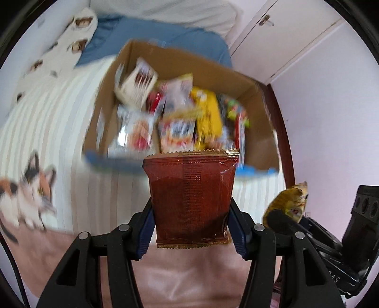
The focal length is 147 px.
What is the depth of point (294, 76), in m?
1.441
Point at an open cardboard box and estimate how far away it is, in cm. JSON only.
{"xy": [258, 100], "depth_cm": 32.3}
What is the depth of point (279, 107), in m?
1.787
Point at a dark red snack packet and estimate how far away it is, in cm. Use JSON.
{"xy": [190, 196], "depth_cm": 9.6}
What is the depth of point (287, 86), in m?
1.602
